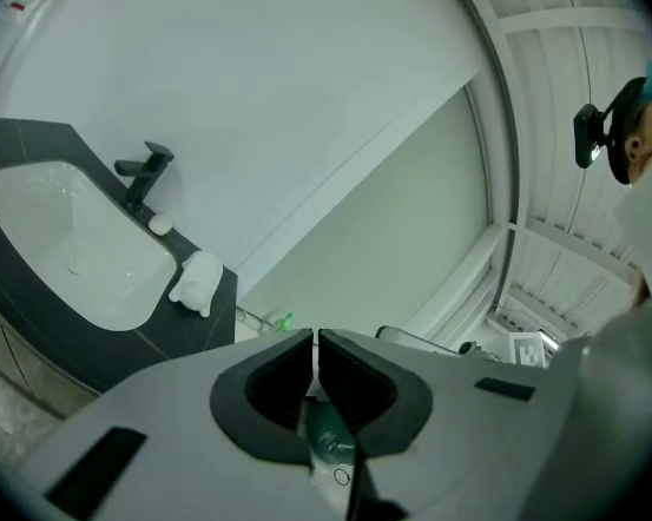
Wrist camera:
Prompt: What is the direct line distance between pixel (x=438, y=274) and pixel (x=269, y=185) (cm)? A rough figure will do.
Response: Around 161 cm.

Prompt: Can you measure pixel (x=271, y=210) to pixel (x=328, y=230) (cm)? A rough figure will do.
Response: ~36 cm

Prompt: What depth does the camera see pixel (x=271, y=210) at (cm)? A rough figure will do.
Response: 53 cm or so.

